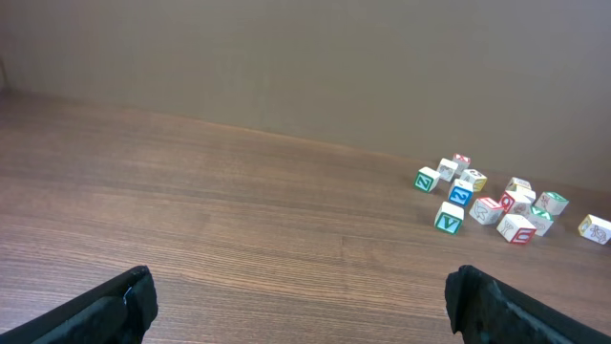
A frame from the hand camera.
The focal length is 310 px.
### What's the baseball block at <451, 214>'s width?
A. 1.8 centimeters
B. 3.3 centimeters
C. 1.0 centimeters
B.

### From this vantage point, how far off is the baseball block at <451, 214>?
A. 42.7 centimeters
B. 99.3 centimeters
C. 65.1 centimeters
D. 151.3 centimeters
A.

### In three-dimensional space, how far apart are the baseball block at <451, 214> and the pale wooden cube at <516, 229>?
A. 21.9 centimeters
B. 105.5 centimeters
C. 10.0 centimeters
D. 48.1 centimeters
C.

